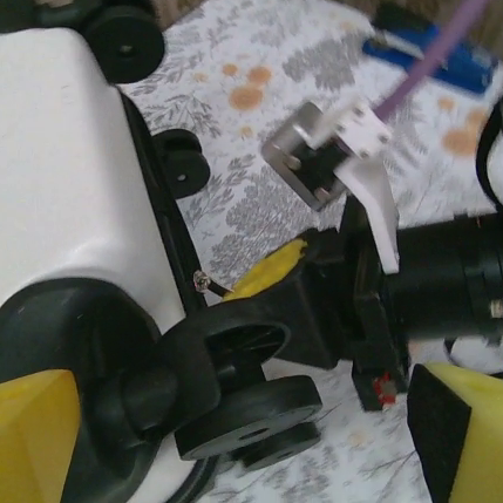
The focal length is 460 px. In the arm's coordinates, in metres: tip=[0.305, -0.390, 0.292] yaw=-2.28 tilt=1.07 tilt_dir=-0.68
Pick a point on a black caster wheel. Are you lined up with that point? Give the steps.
Black caster wheel: at (250, 403)
Where the gripper would land if lowered straight down: (255, 435)
Error right in the picture ≈ -0.003 m
Error up in the picture ≈ 0.014 m
Picture right, in the arm's axes = (cos(yaw), sin(yaw)) = (cos(-2.28), sin(-2.28)) = (-0.651, -0.759)
Picture up, in the arm's axes = (-sin(yaw), cos(yaw)) = (0.759, -0.651)
Move = error right × picture right + error up × picture up = -0.003 × (-0.651, -0.759) + 0.014 × (0.759, -0.651) = (0.013, -0.007) m
Goal = tip + move = (0.305, -0.390) + (0.013, -0.007) = (0.318, -0.397) m
Length of the move = √(0.013² + (-0.007)²) = 0.015 m
Lined up (within 0.02 m)? 0.015 < 0.02, so yes
